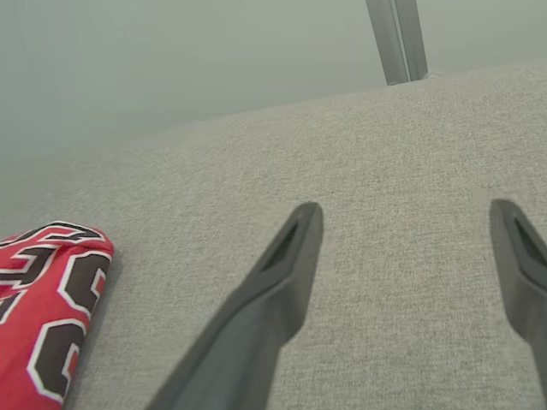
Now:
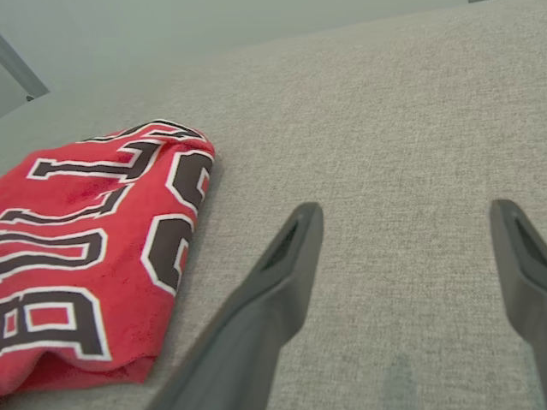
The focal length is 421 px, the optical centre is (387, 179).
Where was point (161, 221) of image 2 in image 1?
[50, 328]
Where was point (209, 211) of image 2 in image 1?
[103, 311]
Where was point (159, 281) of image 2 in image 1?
[45, 389]
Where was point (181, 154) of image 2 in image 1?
[77, 257]
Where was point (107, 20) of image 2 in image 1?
[26, 98]
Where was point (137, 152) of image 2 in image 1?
[31, 258]
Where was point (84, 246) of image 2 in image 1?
out of view
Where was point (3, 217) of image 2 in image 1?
out of view
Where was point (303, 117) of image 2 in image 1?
[204, 210]
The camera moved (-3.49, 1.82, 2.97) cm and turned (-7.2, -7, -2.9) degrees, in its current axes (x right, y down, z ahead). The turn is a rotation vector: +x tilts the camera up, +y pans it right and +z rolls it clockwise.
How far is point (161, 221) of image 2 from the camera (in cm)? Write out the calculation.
Match in image 1: (50, 328)
Lens distortion: too large to triangulate
Depth by eye ~ 19.4 cm
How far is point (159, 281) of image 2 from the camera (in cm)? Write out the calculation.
Match in image 1: (45, 389)
Lens distortion: too large to triangulate
Depth by eye ~ 17.8 cm
